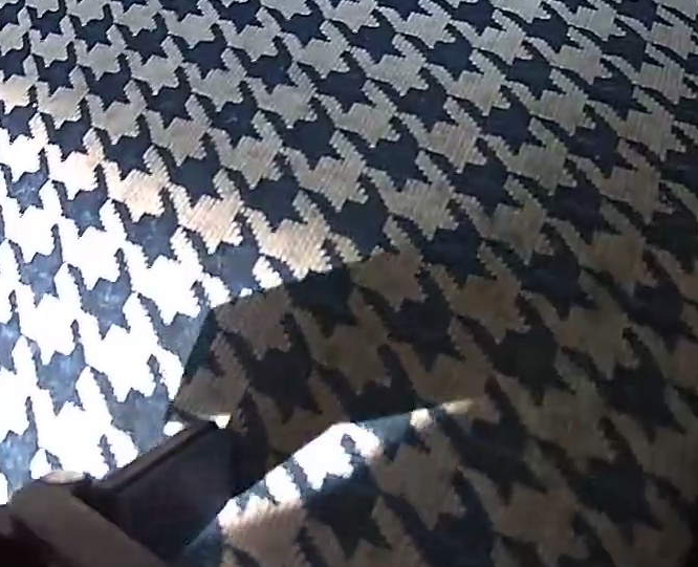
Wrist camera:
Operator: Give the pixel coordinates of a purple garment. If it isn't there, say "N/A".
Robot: N/A
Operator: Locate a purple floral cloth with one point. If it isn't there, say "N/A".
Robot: N/A
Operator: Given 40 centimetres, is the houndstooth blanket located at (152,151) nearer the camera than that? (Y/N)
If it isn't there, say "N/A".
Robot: Y
